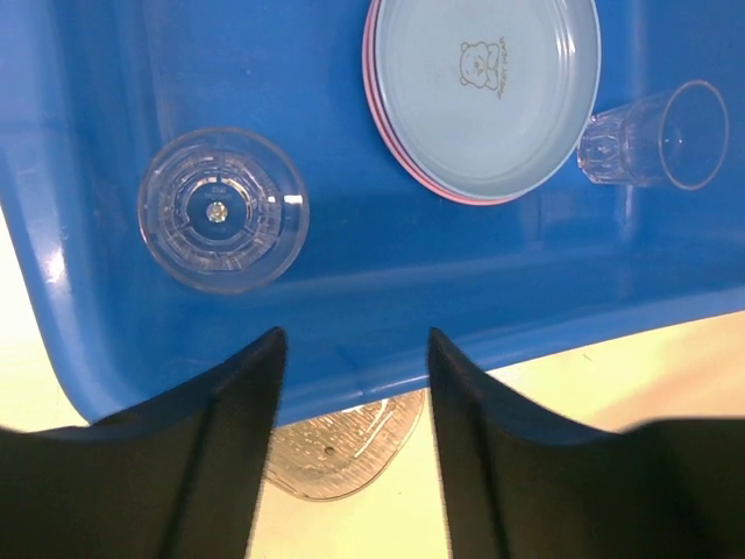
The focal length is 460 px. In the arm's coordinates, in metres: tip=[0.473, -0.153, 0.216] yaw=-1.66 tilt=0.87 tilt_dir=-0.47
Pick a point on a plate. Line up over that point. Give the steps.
Plate: pixel (487, 84)
Where the gripper would land: (253, 283)
Error right in the picture: about 0.173 m
Error up in the picture: about 0.152 m
Picture right, in the arm's axes = (cos(yaw), sin(yaw)) = (cos(-1.66), sin(-1.66)) = (-0.089, -0.996)
Picture up, in the arm's axes = (-sin(yaw), cos(yaw)) = (0.996, -0.089)
Move = error right * picture right + error up * picture up = 0.173 * (-0.089, -0.996) + 0.152 * (0.996, -0.089) = (0.136, -0.186) m
New position = tip + move = (0.473, -0.153) + (0.136, -0.186) = (0.609, -0.339) m
Length of the move = sqrt(0.136^2 + (-0.186)^2) = 0.230 m
Lined up to begin with (within 0.02 m)? 0.230 >= 0.02, so no
